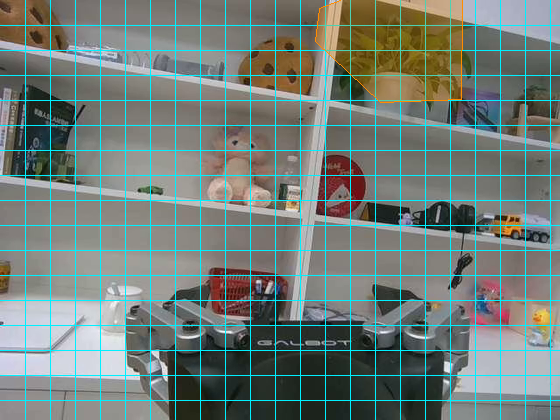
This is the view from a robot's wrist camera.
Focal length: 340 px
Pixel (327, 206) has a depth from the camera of 120 cm.
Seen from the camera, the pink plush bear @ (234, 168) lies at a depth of 110 cm.
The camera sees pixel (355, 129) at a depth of 124 cm.
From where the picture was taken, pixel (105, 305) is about 84 cm away.
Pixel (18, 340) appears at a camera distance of 71 cm.
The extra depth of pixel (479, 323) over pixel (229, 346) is 119 cm.
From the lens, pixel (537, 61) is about 126 cm away.
